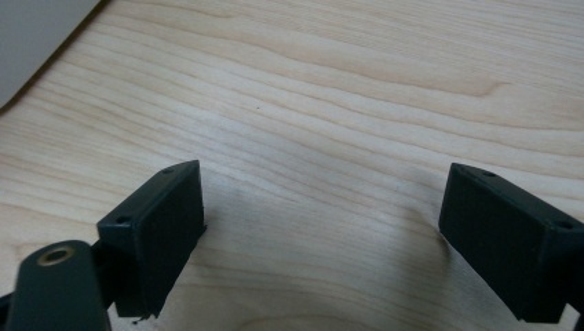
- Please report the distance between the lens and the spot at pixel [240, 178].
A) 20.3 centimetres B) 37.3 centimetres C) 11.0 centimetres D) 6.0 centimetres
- C
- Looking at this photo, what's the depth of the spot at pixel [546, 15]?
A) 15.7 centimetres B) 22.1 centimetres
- A
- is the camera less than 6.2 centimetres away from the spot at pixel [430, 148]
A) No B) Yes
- A
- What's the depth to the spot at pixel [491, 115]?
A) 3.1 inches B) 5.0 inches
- B
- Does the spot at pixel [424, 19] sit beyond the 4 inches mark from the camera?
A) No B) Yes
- B
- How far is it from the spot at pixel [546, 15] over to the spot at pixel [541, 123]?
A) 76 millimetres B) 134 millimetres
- A
